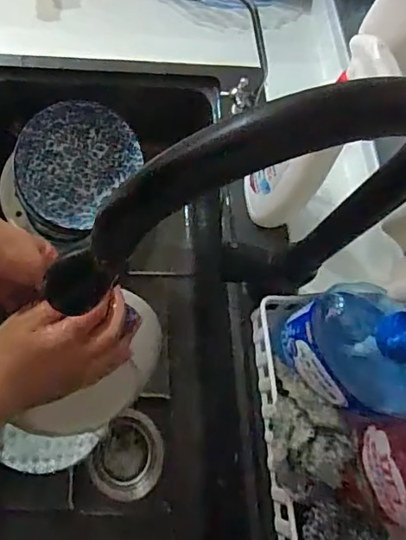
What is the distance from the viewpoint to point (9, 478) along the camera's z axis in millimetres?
740

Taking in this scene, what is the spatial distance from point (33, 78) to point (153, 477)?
1.928 ft

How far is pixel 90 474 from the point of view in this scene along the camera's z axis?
754 millimetres

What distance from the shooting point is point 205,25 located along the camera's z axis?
737mm

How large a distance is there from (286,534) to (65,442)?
31.6 centimetres

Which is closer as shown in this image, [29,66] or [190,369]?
[29,66]

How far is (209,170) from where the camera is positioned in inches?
8.57

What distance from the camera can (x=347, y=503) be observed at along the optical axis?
532 millimetres

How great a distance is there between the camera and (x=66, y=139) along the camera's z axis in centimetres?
63.3

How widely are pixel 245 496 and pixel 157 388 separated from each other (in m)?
0.169

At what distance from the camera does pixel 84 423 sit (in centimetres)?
56.4

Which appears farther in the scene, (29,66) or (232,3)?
(232,3)

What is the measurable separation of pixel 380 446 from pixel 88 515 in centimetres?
41.8

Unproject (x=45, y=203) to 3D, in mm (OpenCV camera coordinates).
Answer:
(-208, -88, 616)

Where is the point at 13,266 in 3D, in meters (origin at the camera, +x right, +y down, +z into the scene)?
(-0.178, -0.005, 0.448)

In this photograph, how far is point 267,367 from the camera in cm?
58.0

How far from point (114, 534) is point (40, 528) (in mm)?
96

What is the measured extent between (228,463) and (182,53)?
22.87 inches

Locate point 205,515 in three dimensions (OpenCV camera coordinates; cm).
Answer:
(-0.7, 28.8, 71.0)

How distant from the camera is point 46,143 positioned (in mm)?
613
